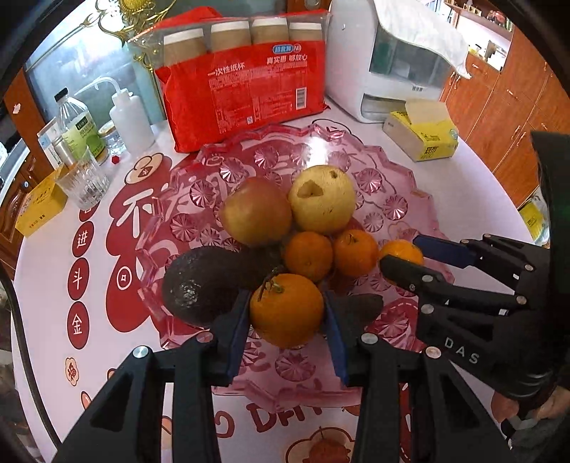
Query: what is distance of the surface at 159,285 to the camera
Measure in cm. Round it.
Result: around 14 centimeters
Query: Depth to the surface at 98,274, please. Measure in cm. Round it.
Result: around 21 centimeters
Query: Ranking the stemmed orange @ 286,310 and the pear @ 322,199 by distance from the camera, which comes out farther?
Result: the pear
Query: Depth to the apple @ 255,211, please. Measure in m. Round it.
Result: around 0.18 meters
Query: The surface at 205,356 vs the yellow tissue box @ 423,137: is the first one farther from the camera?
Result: nope
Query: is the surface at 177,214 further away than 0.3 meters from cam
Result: nope
